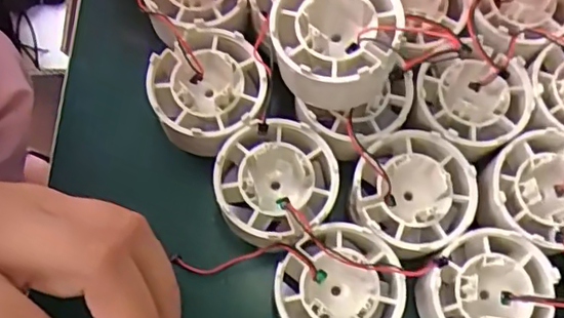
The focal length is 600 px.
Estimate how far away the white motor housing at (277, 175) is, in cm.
27.5
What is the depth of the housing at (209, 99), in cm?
27.9
